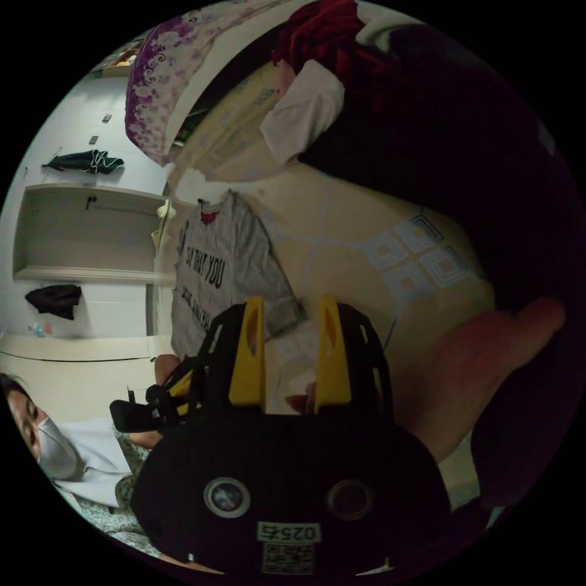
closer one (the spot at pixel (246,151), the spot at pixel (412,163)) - the spot at pixel (412,163)
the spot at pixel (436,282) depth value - 0.113 m
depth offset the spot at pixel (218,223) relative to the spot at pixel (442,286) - 0.253 m
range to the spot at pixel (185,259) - 0.534 m
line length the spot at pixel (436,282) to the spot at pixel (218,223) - 0.418 m
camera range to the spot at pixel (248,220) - 0.275 m
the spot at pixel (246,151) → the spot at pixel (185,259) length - 0.409 m
